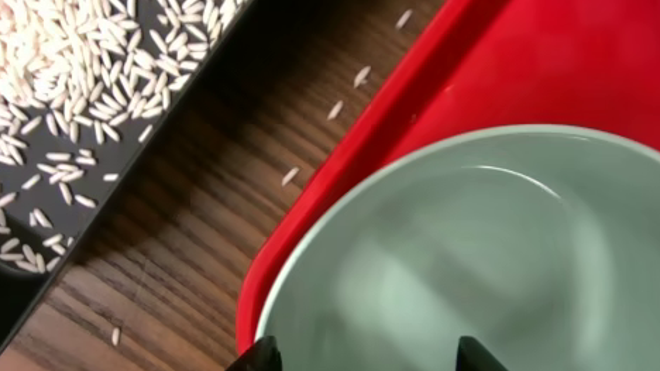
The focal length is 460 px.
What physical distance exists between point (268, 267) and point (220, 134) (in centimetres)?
4.2

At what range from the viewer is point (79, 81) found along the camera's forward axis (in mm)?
133

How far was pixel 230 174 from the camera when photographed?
0.468 feet

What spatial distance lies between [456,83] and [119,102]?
96 mm

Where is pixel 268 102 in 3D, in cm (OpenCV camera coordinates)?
(-1.8, -2.4, 13.7)

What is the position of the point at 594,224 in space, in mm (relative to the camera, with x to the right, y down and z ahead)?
(76, 11, 125)

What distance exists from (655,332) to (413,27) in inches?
4.29

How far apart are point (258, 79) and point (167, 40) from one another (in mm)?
26

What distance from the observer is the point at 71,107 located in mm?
135

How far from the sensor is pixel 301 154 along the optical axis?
0.461 feet

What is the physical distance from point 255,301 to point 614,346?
107 millimetres

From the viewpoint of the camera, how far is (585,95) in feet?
0.432

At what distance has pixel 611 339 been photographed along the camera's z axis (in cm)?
12.9

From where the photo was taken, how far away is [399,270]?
0.140m

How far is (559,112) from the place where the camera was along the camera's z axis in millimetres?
133

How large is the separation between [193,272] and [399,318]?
0.068 metres

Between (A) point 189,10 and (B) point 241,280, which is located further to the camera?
(B) point 241,280

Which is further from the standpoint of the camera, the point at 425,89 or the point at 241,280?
the point at 241,280

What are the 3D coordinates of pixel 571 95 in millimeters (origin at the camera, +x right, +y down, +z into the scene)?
(73, -27, 132)

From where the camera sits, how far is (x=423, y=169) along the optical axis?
12.8cm

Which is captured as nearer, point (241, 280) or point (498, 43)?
point (498, 43)
